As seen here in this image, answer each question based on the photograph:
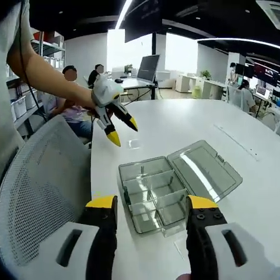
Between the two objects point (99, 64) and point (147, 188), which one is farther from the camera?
point (99, 64)

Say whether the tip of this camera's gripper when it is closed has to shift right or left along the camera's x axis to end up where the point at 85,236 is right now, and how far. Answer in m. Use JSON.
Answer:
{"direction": "left", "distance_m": 0.051}

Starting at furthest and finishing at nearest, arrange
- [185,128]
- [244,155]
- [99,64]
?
[99,64], [185,128], [244,155]

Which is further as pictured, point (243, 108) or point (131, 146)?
point (243, 108)

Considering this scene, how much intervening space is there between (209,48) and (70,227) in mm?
5868

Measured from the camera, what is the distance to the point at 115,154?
1.248ft

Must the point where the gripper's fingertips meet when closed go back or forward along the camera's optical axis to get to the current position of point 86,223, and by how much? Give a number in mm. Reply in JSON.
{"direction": "back", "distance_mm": 63}

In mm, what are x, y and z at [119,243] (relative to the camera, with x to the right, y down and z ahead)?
(-41, 190, 166)

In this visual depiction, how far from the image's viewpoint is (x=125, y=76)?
2408mm

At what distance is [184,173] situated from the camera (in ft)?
0.853

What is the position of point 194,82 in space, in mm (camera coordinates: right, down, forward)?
(1866, -2020, 3644)

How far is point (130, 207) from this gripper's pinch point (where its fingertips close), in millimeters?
95

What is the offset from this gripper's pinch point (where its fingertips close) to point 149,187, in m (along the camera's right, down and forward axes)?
(0.003, 0.052, 0.144)

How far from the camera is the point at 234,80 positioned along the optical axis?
2.718 metres

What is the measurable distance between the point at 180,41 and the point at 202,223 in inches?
200.53

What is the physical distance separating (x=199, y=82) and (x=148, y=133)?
145.91 inches

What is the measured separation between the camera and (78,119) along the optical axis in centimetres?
114.4

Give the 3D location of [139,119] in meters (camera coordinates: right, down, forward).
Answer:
(-0.002, -0.097, 0.587)

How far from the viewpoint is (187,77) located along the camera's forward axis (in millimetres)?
3656

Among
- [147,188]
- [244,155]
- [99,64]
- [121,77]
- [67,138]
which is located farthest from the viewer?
[99,64]

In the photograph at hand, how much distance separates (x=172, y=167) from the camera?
0.267 meters

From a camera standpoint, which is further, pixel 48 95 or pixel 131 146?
pixel 48 95

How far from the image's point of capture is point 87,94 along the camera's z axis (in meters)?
0.326

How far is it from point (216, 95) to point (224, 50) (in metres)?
2.950

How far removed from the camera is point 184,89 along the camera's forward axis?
398.2cm

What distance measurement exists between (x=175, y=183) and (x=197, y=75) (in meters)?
5.139

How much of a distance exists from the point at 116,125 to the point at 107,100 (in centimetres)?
23.3
